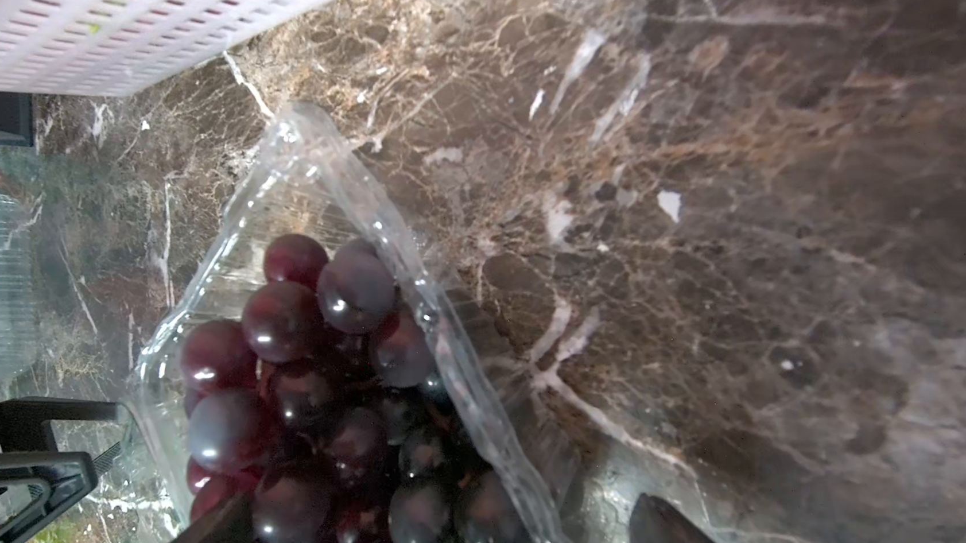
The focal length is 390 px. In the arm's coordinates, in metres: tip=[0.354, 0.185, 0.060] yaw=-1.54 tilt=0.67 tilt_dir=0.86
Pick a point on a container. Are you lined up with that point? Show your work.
Container: at (310, 190)
Spot straight below the gripper: (508, 444)
Gap right in the image ≈ -0.093 m
Gap up in the image ≈ 0.092 m
Image right, in the arm's axes = (cos(yaw), sin(yaw)) = (cos(-1.54), sin(-1.54)) = (0.031, -1.000)
Image up, in the arm's axes = (-sin(yaw), cos(yaw)) = (1.000, 0.031)
Move = gap right × image right + gap up × image up = -0.093 × (0.031, -1.000) + 0.092 × (1.000, 0.031) = (0.089, 0.096) m
Target = tip + move = (0.354, 0.185) + (0.089, 0.096) = (0.443, 0.281) m
Distance to move = √(0.089² + 0.096²) = 0.131 m
Lined up (within 0.02 m)? 0.131 ≥ 0.02, so no
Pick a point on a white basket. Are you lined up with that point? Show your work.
White basket: at (38, 16)
Spot straight below the gripper: (508, 444)
Gap right in the image ≈ -0.136 m
Gap up in the image ≈ 0.135 m
Image right, in the arm's axes = (cos(yaw), sin(yaw)) = (cos(-1.54), sin(-1.54)) = (0.031, -1.000)
Image up, in the arm's axes = (-sin(yaw), cos(yaw)) = (1.000, 0.031)
Move = gap right × image right + gap up × image up = -0.136 × (0.031, -1.000) + 0.135 × (1.000, 0.031) = (0.131, 0.140) m
Target = tip + move = (0.354, 0.185) + (0.131, 0.140) = (0.485, 0.325) m
Distance to move = √(0.131² + 0.140²) = 0.192 m
Lined up (within 0.02 m)? 0.192 ≥ 0.02, so no
